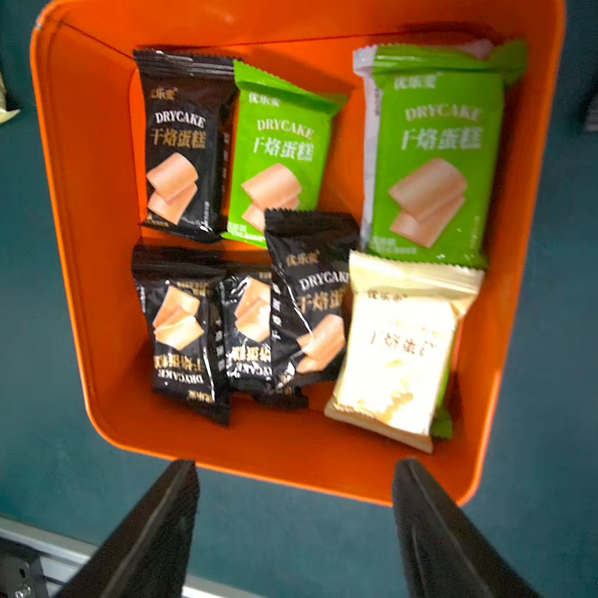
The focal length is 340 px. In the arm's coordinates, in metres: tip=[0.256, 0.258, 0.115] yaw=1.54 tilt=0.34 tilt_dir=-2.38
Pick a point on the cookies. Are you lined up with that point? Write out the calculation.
Cookies: at (310, 300)
Spot straight below the gripper: (330, 366)
Gap right in the picture: about -0.009 m
Gap up in the picture: about 0.033 m
Picture right, in the arm's axes = (cos(yaw), sin(yaw)) = (cos(1.54), sin(1.54)) = (0.031, 1.000)
Picture up, in the arm's axes = (-sin(yaw), cos(yaw)) = (-1.000, 0.031)
Move = gap right * picture right + gap up * picture up = -0.009 * (0.031, 1.000) + 0.033 * (-1.000, 0.031) = (-0.033, -0.008) m
Target = tip + move = (0.256, 0.258) + (-0.033, -0.008) = (0.223, 0.250) m
Distance to move = sqrt((-0.033)^2 + (-0.008)^2) = 0.034 m
Lined up (within 0.02 m)? 0.034 >= 0.02, so no
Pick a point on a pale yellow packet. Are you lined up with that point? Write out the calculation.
Pale yellow packet: at (399, 347)
Spot straight below the gripper: (330, 366)
Gap right in the picture: about 0.032 m
Gap up in the picture: about 0.014 m
Picture right, in the arm's axes = (cos(yaw), sin(yaw)) = (cos(1.54), sin(1.54)) = (0.031, 1.000)
Picture up, in the arm's axes = (-sin(yaw), cos(yaw)) = (-1.000, 0.031)
Move = gap right * picture right + gap up * picture up = 0.032 * (0.031, 1.000) + 0.014 * (-1.000, 0.031) = (-0.013, 0.032) m
Target = tip + move = (0.256, 0.258) + (-0.013, 0.032) = (0.243, 0.290) m
Distance to move = sqrt((-0.013)^2 + 0.032^2) = 0.035 m
Lined up (within 0.02 m)? 0.035 >= 0.02, so no
